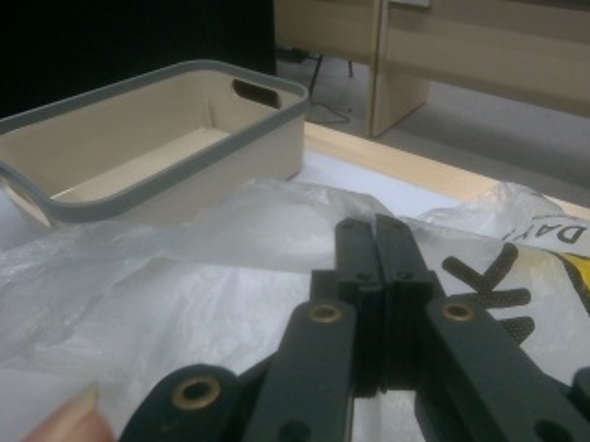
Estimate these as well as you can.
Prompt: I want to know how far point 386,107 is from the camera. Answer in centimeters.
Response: About 188.5 centimeters

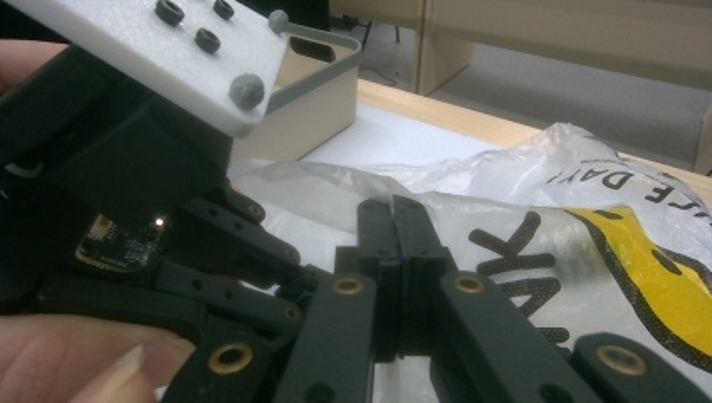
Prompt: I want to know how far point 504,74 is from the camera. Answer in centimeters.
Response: About 210.3 centimeters

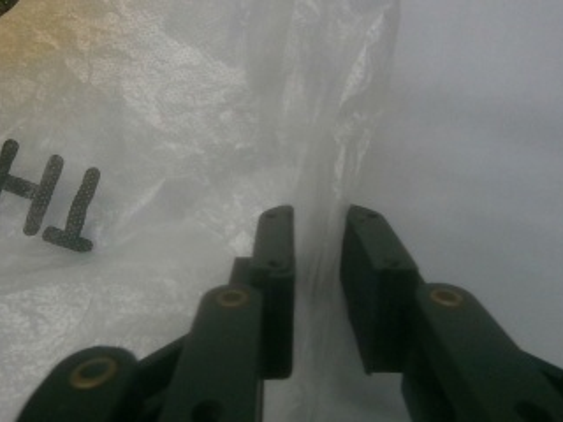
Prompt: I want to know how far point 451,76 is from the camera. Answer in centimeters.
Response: About 14.3 centimeters

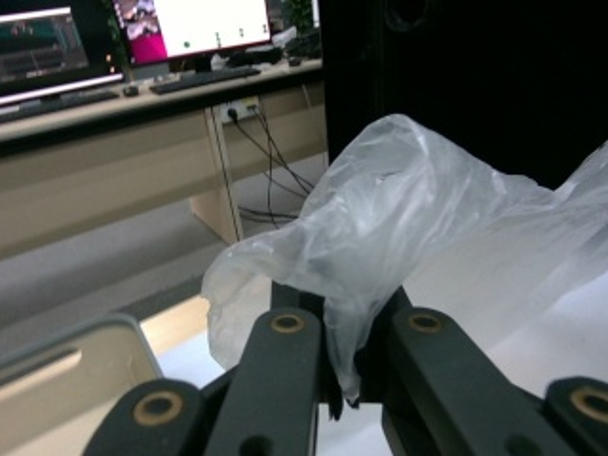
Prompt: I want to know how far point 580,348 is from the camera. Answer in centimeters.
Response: About 40.3 centimeters

